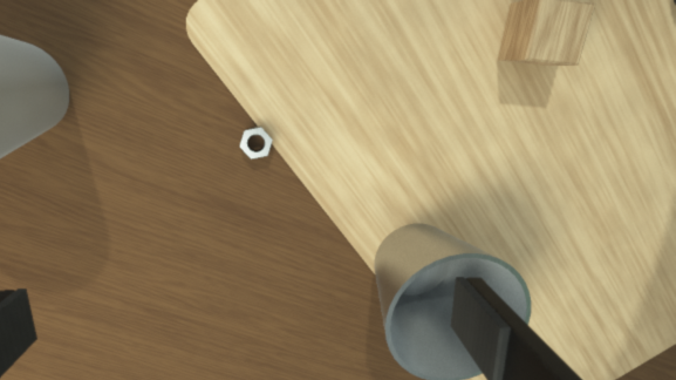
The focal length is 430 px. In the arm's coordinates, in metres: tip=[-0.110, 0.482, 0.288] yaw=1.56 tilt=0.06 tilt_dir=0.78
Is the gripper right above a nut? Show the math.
Nut: at (250, 149)
Spot straight below the gripper: (259, 143)
Gap right in the picture ≈ -0.006 m
Gap up in the picture ≈ -0.002 m
Picture right, in the arm's axes = (cos(yaw), sin(yaw)) = (cos(1.56), sin(1.56)) = (0.011, 1.000)
Picture up, in the arm's axes = (-sin(yaw), cos(yaw)) = (-1.000, 0.011)
Move = gap right · picture right + gap up · picture up = -0.006 · (0.011, 1.000) + (-0.002) · (-1.000, 0.011) = (0.002, -0.006) m
Target = tip + move = (-0.110, 0.482) + (0.002, -0.006) = (-0.108, 0.476) m
Length of the move = √(0.002² + (-0.006)²) = 0.006 m
Lined up (within 0.02 m)? 0.006 < 0.02, so yes
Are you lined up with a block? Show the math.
Block: at (546, 32)
Spot straight below the gripper: (259, 143)
Gap right in the picture ≈ 0.173 m
Gap up in the picture ≈ 0.068 m
Picture right, in the arm's axes = (cos(yaw), sin(yaw)) = (cos(1.56), sin(1.56)) = (0.011, 1.000)
Picture up, in the arm's axes = (-sin(yaw), cos(yaw)) = (-1.000, 0.011)
Move = gap right · picture right + gap up · picture up = 0.173 · (0.011, 1.000) + 0.068 · (-1.000, 0.011) = (-0.066, 0.174) m
Target = tip + move = (-0.110, 0.482) + (-0.066, 0.174) = (-0.176, 0.656) m
Length of the move = √((-0.066)² + 0.174²) = 0.186 m
Lined up (within 0.02 m)? 0.186 ≥ 0.02, so no
